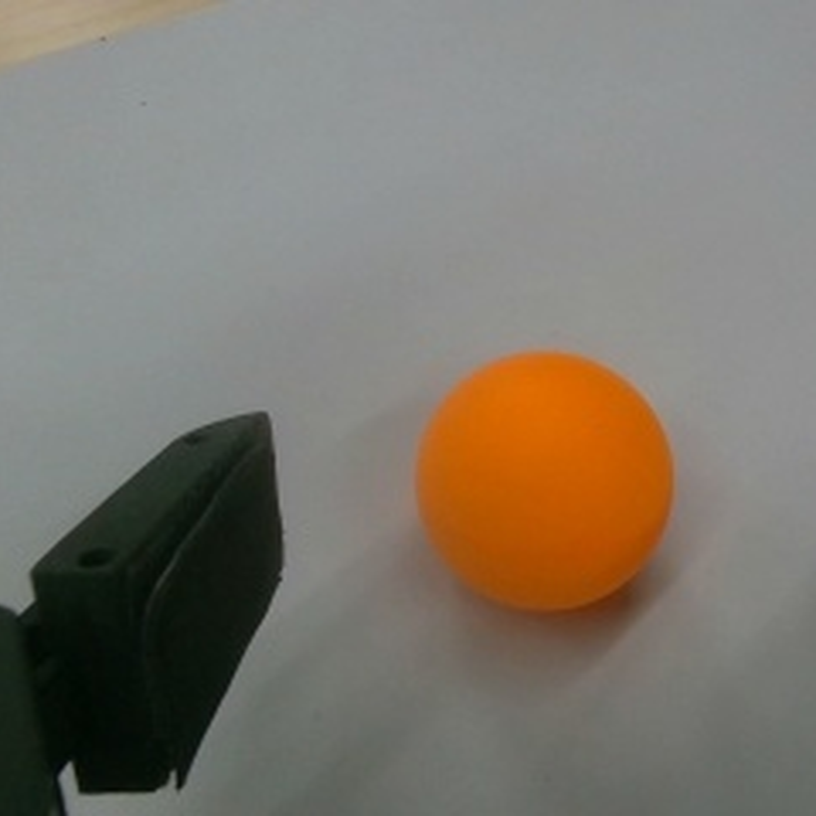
Query: How wide is the orange ball, for grasping purposes?
Result: 1.5 inches
